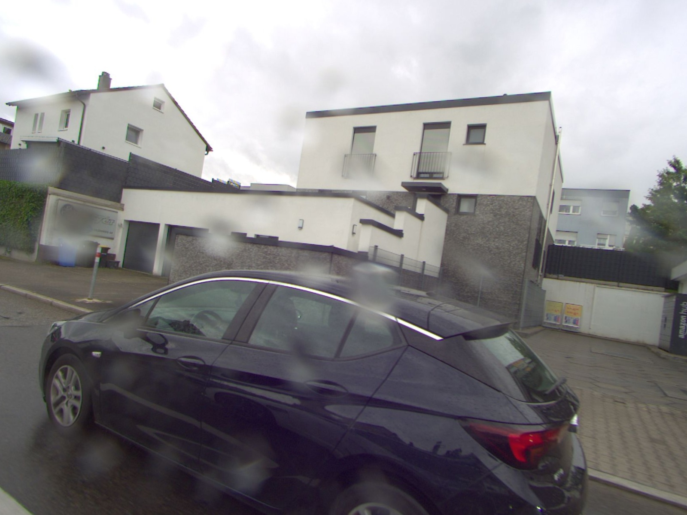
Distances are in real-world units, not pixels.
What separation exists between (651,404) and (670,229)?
2415 centimetres

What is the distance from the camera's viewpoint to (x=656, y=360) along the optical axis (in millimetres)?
13461

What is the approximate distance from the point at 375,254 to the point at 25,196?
48.5ft

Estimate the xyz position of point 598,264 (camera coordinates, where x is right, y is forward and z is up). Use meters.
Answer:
(12.24, 20.70, -0.33)

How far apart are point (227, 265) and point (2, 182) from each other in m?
13.8

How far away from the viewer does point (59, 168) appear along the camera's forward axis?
55.3 ft

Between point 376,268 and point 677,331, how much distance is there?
1184 cm

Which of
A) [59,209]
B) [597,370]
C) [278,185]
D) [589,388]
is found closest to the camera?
[589,388]

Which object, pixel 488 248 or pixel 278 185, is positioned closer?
pixel 488 248

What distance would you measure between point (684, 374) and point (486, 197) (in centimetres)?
789

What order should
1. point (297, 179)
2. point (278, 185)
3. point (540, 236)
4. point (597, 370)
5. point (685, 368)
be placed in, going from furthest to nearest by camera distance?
point (278, 185), point (297, 179), point (540, 236), point (685, 368), point (597, 370)

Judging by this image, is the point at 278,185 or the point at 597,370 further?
the point at 278,185

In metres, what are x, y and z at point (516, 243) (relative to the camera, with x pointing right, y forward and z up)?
(6.22, 15.43, 0.47)

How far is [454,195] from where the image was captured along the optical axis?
1669 centimetres

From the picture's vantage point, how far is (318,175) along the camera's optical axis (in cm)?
1999

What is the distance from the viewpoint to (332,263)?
9.74 metres

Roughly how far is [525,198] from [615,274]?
334 inches

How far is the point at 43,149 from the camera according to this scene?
1831 cm

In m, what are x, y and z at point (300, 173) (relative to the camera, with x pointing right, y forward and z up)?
(-2.08, 20.50, 3.91)

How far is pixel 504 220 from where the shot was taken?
51.5 ft

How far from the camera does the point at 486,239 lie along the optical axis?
1594 centimetres

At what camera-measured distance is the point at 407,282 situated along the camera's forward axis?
13721 mm
